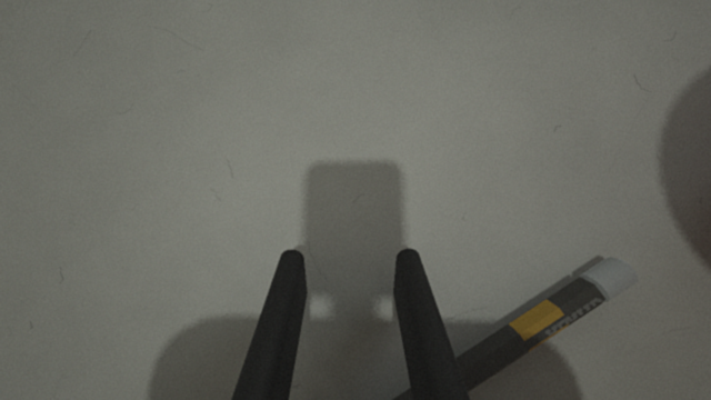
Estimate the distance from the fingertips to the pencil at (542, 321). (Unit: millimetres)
Something like 52 mm.
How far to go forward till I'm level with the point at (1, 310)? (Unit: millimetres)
9 mm along the approach axis.
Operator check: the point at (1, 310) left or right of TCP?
Should be left.
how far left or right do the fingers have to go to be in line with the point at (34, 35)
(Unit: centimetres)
My estimate is 13.1 cm to the left.
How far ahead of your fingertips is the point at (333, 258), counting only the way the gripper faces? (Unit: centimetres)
1.0 cm along the approach axis.
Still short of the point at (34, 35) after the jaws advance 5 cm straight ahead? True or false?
True.
